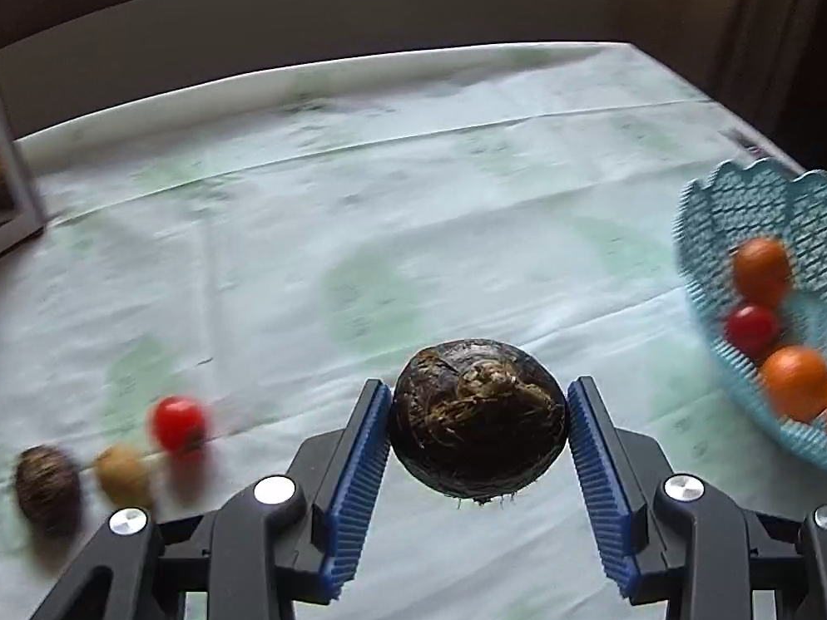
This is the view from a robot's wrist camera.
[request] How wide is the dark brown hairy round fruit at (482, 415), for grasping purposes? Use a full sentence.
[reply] The width of the dark brown hairy round fruit at (482, 415) is 0.038m.
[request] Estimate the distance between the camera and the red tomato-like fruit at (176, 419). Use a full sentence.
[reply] The red tomato-like fruit at (176, 419) appears at a camera distance of 0.168m.
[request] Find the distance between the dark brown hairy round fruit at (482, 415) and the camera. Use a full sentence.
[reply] Judging by eye, the dark brown hairy round fruit at (482, 415) is 0.104m from the camera.
